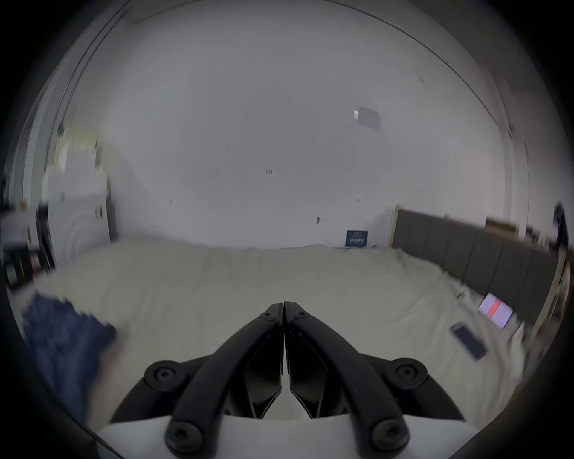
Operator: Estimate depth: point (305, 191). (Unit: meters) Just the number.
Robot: 1.054
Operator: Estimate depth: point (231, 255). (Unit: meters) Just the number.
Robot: 0.931
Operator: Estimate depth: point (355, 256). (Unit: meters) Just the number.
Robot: 0.911
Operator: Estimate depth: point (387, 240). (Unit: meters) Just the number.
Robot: 1.162
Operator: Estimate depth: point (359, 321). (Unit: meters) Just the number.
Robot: 0.410
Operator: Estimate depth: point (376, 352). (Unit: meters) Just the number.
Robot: 0.294
